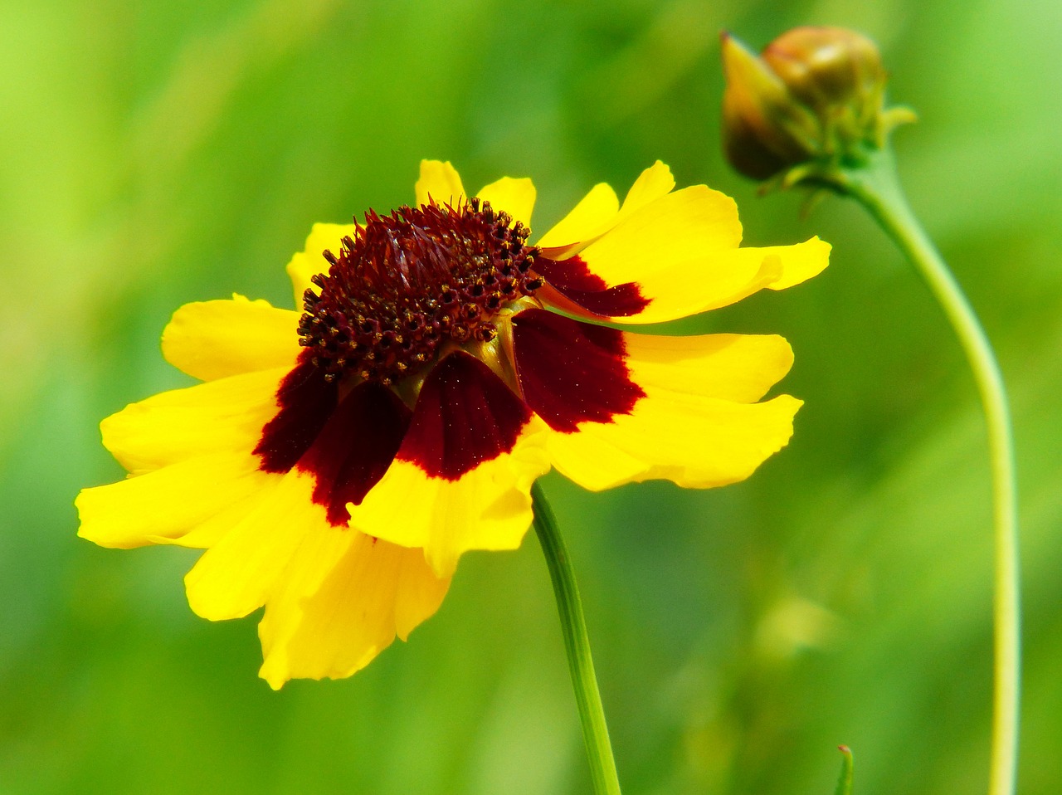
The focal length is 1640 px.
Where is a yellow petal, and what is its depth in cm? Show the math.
Position in the image: (684, 260)
Edge pixels: (544, 273), (829, 246)
Size in pixels = √((829 - 544)² + (273 - 246)²) = 286 px
Physical size ≈ 1.1 cm
Depth = focal length · physical size / size in pixels = 1640 · 1.1 / 286 = 6.3 cm
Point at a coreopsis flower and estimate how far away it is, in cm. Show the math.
Position in the image: (443, 401)
Edge pixels: (93, 538), (820, 241)
Size in pixels = √((820 - 93)² + (538 - 241)²) = 785 px
Physical size ≈ 2.9 cm
Depth = focal length · physical size / size in pixels = 1640 · 2.9 / 785 = 6.1 cm
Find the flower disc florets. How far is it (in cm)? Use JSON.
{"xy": [416, 287], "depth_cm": 6.2}
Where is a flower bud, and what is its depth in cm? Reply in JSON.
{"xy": [805, 100], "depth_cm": 7.5}
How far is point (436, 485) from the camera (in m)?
0.06
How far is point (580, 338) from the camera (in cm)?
6.2
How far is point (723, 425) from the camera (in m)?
0.06
